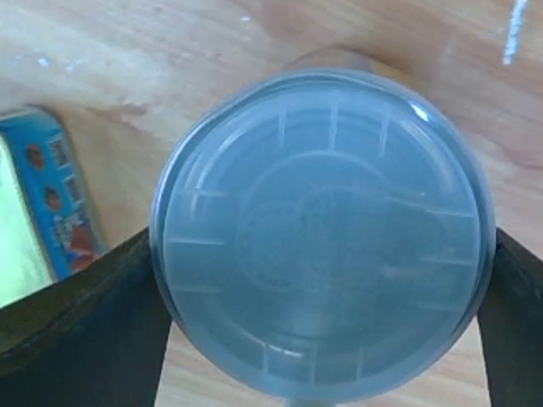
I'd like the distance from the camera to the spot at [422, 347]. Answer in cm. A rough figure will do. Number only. 12
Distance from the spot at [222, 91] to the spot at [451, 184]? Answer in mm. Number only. 160
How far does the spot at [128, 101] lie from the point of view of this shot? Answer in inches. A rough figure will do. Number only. 11
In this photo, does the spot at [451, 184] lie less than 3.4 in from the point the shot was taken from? No
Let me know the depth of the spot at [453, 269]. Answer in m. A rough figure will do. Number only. 0.12
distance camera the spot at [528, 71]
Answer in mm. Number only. 244
